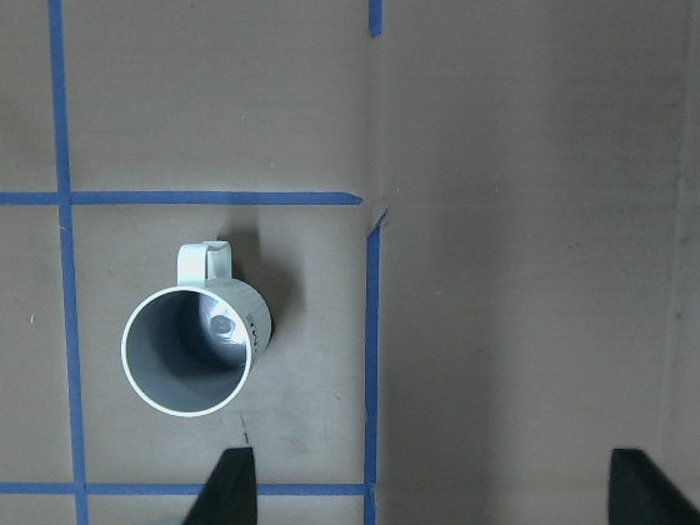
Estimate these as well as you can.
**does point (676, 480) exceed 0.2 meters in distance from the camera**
yes

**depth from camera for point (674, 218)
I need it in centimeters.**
approximately 44.5 centimeters

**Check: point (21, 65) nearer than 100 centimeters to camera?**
yes

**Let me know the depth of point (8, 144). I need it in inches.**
approximately 18.1 inches

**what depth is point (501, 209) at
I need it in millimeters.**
approximately 450 millimeters

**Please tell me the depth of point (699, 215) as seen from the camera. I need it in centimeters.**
approximately 44.4 centimeters

